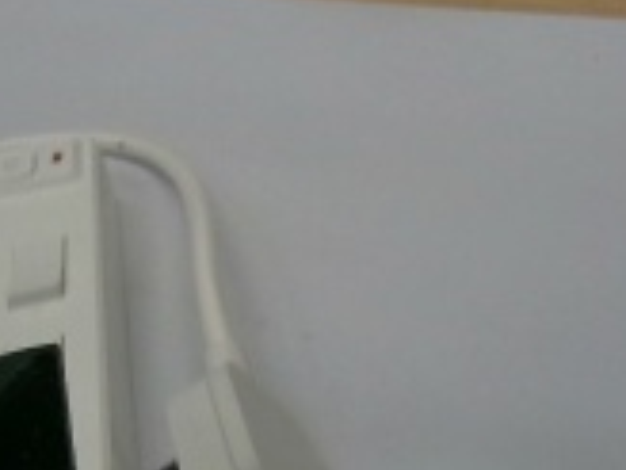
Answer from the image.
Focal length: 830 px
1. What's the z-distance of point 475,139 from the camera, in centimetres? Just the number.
30.0
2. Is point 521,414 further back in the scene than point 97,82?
no
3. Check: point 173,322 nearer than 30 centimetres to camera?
yes
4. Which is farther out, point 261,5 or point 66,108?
point 261,5
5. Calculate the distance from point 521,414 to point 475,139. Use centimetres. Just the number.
13.4
